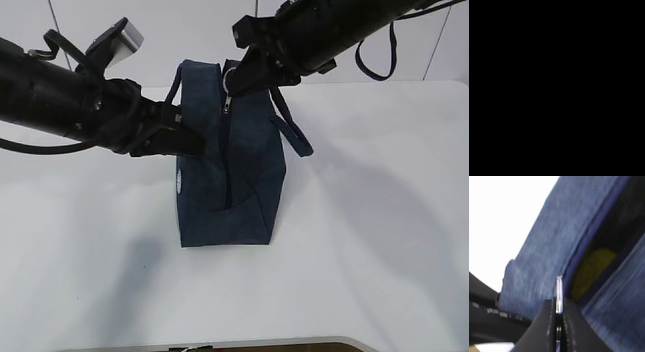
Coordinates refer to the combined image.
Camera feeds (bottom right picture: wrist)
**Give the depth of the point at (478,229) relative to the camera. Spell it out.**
Fifty-one centimetres

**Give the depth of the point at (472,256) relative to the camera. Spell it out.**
Forty-nine centimetres

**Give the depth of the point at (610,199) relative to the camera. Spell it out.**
Fourteen centimetres

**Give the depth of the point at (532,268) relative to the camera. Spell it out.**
Sixteen centimetres

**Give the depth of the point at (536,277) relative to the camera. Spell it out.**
Sixteen centimetres

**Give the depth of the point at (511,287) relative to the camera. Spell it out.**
Seventeen centimetres

